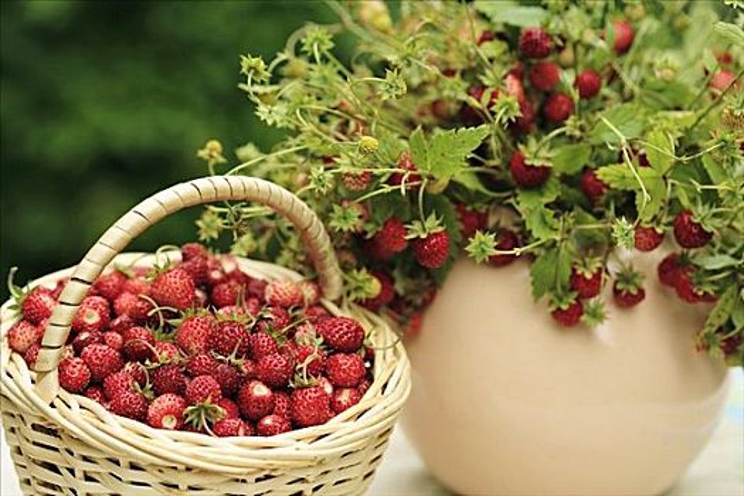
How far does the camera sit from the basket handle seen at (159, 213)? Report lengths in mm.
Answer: Depth: 748 millimeters.
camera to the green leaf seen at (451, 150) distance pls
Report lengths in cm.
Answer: 78.3 centimeters from the camera.
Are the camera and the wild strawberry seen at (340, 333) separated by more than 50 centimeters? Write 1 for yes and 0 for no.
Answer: 1
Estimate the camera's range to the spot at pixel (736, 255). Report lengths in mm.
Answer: About 817 millimeters.
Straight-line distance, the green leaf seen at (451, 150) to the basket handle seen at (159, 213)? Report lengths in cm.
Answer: They're about 11.1 centimeters apart.
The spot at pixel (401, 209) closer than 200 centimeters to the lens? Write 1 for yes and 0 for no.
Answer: 1
